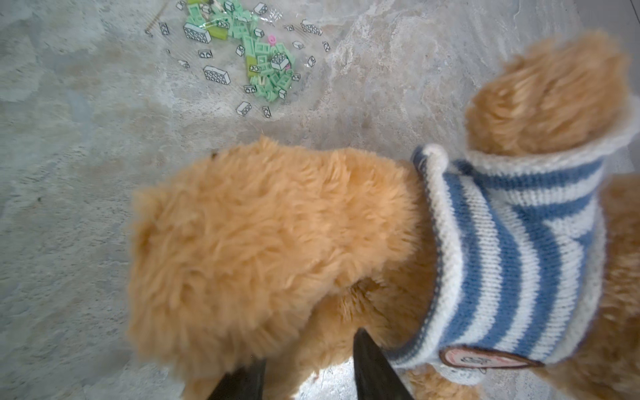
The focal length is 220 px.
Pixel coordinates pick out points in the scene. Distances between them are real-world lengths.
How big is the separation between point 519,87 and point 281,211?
0.097 meters

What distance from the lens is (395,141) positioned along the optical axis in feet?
0.722

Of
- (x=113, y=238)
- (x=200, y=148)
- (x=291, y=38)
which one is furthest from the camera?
(x=291, y=38)

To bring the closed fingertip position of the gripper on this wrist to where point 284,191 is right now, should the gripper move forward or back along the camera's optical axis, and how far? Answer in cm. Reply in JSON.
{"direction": "back", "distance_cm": 1.7}

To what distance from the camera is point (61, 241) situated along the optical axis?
12.5 cm

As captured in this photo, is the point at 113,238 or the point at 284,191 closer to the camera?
the point at 284,191

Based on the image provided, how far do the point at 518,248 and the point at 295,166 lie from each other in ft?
0.291

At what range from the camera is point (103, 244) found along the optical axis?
13.1 cm

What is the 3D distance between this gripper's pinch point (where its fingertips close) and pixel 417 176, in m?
0.081

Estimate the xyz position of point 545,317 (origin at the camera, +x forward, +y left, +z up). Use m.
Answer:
(0.085, -0.090, -0.037)

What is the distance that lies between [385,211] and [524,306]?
2.42 inches

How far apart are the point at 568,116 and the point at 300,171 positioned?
0.299 ft

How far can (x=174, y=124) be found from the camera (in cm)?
15.4

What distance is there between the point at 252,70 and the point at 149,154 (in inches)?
3.76

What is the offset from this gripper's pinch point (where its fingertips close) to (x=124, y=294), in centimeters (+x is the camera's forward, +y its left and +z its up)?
(3.6, 10.7, 0.6)

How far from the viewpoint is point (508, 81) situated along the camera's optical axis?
85 mm

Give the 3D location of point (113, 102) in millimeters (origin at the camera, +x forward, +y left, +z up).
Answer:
(144, 126, 67)

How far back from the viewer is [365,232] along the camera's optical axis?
0.087 meters

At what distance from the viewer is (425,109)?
243mm

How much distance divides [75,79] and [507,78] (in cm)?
23.0

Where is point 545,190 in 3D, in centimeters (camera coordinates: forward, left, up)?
(8.0, -8.4, 0.7)

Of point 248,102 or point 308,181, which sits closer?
point 308,181

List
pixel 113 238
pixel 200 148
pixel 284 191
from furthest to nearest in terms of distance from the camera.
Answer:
pixel 200 148 → pixel 113 238 → pixel 284 191

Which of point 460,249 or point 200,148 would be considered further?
point 200,148

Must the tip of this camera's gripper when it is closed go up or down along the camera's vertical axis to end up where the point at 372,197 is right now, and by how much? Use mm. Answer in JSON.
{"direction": "up", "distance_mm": 56}

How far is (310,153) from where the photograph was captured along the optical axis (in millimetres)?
87

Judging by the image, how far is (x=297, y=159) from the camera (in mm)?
84
